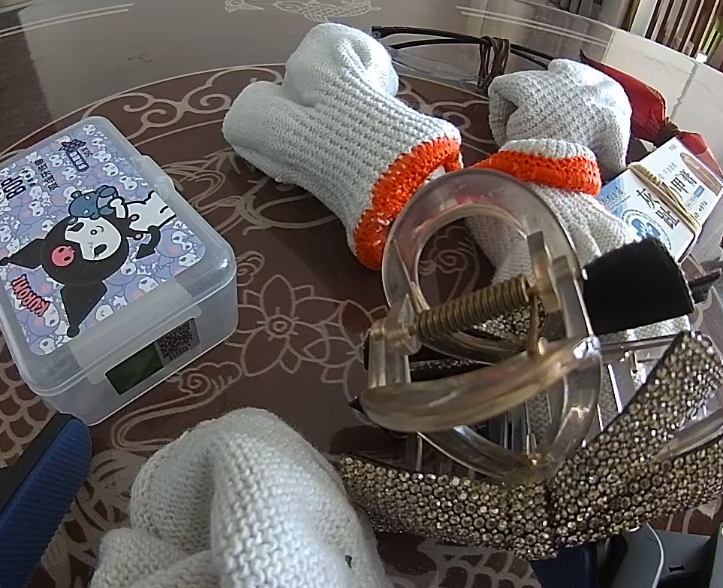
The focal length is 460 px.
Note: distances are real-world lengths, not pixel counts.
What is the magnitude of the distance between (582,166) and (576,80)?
63 mm

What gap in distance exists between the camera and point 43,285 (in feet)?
0.354

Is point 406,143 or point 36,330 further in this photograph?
point 406,143

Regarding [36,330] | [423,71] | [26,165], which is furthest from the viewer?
[423,71]

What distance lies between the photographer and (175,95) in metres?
0.226

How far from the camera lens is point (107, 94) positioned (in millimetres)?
229

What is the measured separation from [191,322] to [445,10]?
1.209 feet

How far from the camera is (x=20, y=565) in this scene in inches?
2.29

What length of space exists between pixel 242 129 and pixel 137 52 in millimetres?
161

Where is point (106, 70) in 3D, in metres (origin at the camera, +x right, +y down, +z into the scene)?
(-0.161, -0.146, 0.247)

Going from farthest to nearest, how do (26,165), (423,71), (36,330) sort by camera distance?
(423,71) → (26,165) → (36,330)

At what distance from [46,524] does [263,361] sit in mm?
85

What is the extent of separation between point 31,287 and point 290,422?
0.280ft

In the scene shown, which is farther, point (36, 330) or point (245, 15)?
point (245, 15)

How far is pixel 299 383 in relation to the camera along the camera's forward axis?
0.468 feet

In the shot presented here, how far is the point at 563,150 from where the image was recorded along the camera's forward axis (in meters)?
0.149

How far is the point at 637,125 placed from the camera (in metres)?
0.258

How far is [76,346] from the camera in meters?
0.102

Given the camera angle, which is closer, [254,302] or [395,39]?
[254,302]

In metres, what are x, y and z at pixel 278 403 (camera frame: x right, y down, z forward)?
(-0.024, 0.033, 0.138)

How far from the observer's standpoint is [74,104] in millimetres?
223

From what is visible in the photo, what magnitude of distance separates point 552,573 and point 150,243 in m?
0.127

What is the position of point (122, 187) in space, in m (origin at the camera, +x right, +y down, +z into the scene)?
(-0.075, -0.034, 0.132)
